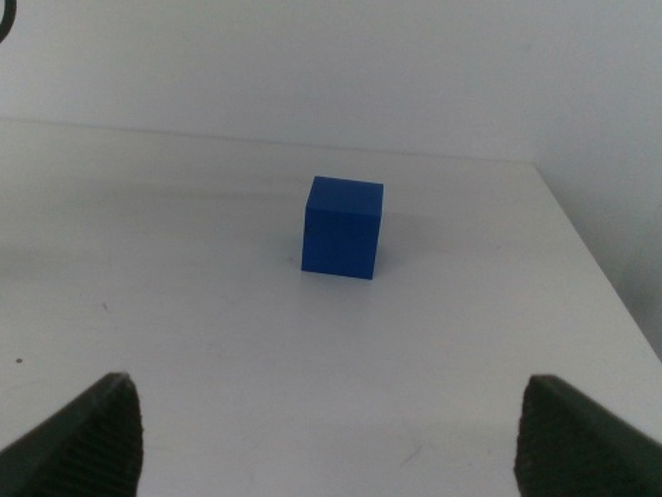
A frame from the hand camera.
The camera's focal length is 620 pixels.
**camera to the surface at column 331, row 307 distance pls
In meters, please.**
0.407

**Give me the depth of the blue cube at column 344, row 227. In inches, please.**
16.6

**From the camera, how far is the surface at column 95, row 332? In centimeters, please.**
36.3

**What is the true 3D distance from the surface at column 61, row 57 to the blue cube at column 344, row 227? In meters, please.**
0.376

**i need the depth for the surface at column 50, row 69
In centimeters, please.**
61.4

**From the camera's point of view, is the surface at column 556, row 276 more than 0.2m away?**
Yep

